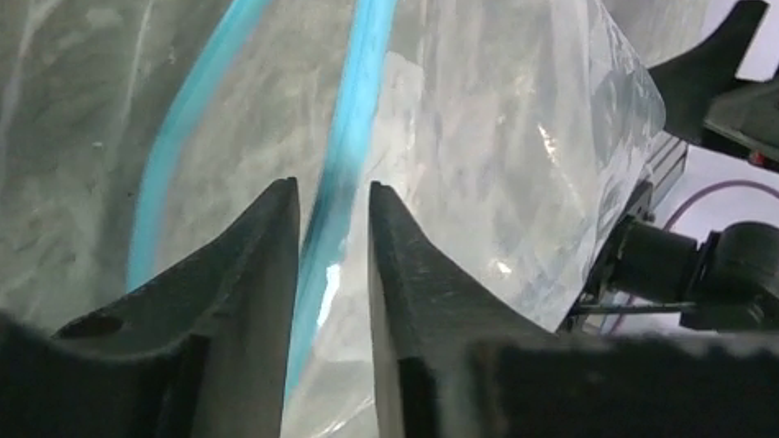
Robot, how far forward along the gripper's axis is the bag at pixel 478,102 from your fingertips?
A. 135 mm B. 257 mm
A
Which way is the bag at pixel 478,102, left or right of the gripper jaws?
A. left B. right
B
